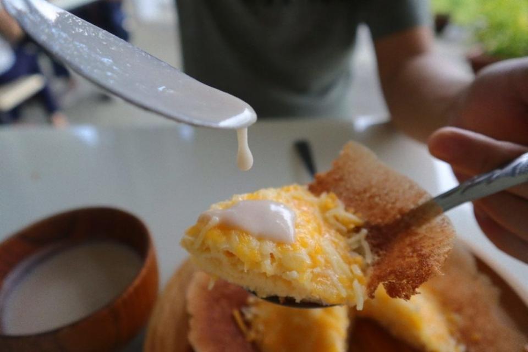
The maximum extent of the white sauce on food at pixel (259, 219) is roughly 1 inch.
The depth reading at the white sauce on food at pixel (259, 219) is 6 inches.
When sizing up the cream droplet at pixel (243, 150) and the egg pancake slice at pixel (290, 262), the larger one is the egg pancake slice.
